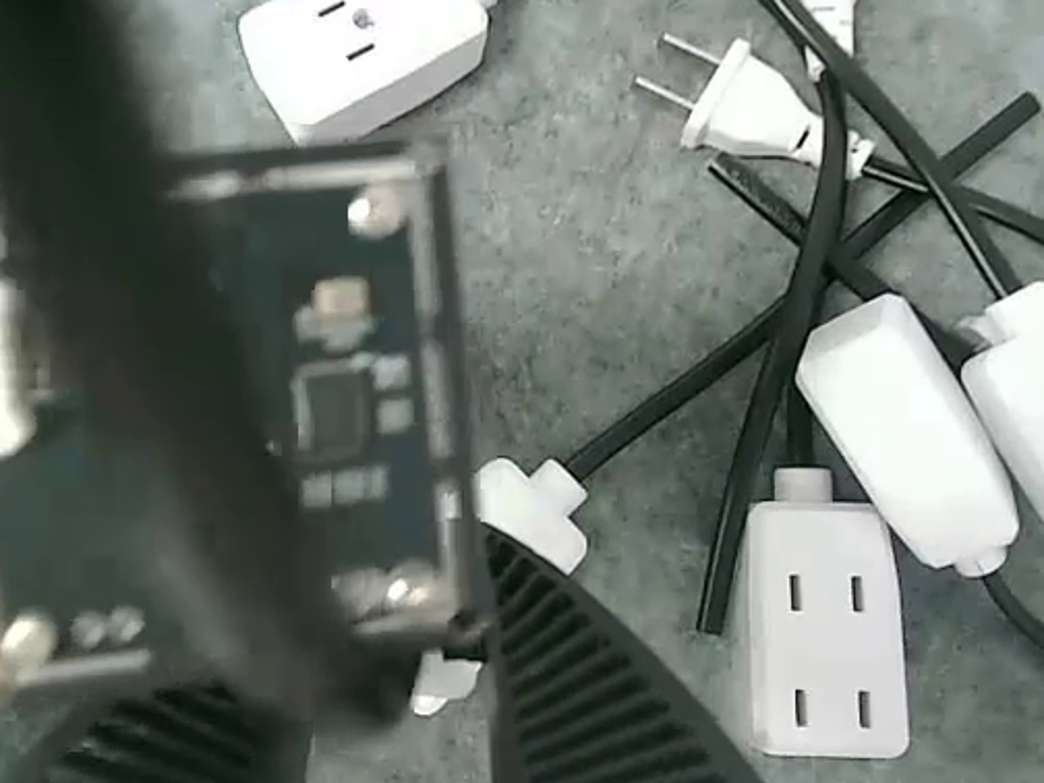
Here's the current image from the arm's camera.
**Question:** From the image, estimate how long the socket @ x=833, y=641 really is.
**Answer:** Approximately 2.2 inches.

